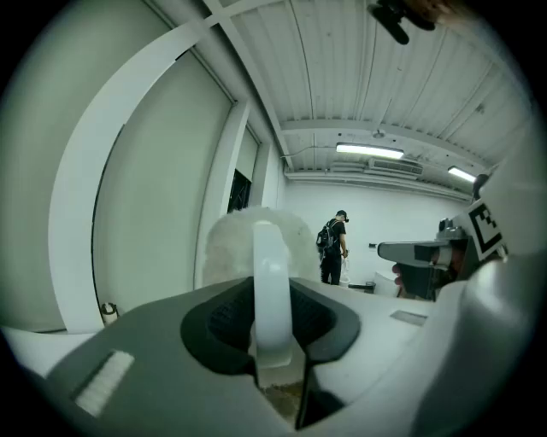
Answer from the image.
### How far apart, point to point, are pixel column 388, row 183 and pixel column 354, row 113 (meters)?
Around 1.945m.

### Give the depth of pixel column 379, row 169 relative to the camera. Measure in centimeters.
It's 219.9cm away.

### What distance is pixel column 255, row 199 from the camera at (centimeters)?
Looks like 190.8cm.

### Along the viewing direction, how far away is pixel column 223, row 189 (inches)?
Close to 41.7in.

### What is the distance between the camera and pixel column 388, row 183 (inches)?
Estimated at 93.4in.

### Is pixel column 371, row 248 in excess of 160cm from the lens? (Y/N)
Y

